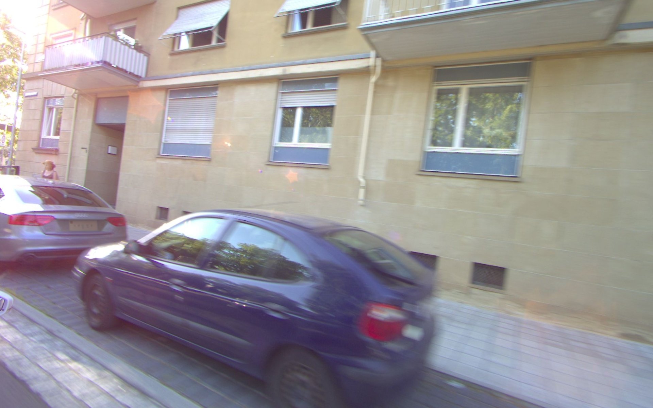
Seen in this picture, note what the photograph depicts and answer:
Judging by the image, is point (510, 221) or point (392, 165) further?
point (392, 165)

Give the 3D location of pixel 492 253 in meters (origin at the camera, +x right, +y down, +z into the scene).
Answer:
(3.03, 0.71, 6.16)

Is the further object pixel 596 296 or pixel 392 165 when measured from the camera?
pixel 392 165

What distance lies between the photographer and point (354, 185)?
7.52 metres

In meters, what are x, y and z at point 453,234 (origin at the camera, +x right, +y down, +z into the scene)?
(2.42, 0.40, 6.50)

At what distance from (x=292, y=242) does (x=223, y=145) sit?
777 cm

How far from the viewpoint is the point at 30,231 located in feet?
15.3

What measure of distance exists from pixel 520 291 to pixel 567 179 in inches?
78.7

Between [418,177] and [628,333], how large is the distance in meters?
4.11

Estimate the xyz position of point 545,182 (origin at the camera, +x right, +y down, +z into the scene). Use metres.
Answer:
(3.78, -0.51, 5.83)

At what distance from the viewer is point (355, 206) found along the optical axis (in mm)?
7486

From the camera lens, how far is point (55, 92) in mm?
14175

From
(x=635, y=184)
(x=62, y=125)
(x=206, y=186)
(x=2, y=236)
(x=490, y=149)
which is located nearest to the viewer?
(x=2, y=236)

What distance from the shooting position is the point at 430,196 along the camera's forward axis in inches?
265

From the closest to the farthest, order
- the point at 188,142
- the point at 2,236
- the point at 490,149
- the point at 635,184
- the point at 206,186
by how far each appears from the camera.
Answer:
the point at 2,236
the point at 635,184
the point at 490,149
the point at 206,186
the point at 188,142

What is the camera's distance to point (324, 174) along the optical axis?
7.88 m

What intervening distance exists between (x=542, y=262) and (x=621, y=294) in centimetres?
113

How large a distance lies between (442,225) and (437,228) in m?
0.10

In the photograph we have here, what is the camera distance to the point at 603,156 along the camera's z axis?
216 inches

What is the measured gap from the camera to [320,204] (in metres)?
7.90

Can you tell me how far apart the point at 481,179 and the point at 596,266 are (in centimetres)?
223

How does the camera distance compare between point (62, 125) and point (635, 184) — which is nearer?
point (635, 184)

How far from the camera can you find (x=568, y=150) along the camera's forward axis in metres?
5.71
